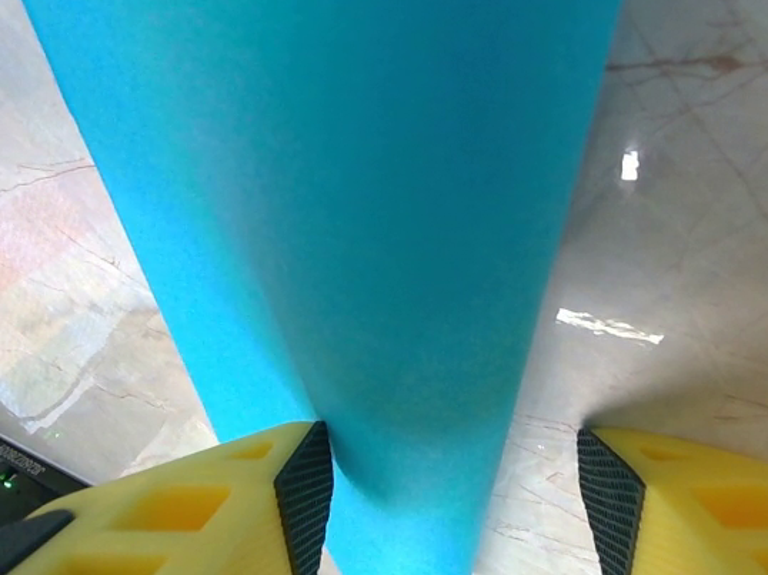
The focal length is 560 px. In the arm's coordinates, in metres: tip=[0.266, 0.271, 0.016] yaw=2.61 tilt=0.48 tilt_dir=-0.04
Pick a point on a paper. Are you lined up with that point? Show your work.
Paper: at (359, 150)
Spot straight below the gripper: (468, 428)
Gap right in the picture ≈ -0.014 m
Gap up in the picture ≈ 0.052 m
Picture right, in the arm's axes = (cos(yaw), sin(yaw)) = (cos(2.61), sin(2.61)) = (-0.862, 0.507)
Picture up, in the arm's axes = (-sin(yaw), cos(yaw)) = (-0.507, -0.862)
Move = gap right × picture right + gap up × picture up = -0.014 × (-0.862, 0.507) + 0.052 × (-0.507, -0.862) = (-0.014, -0.052) m
Goal = tip + move = (0.266, 0.271) + (-0.014, -0.052) = (0.252, 0.219) m
Distance to move = √((-0.014)² + (-0.052)²) = 0.054 m
Lined up (within 0.02 m)? 0.054 ≥ 0.02, so no
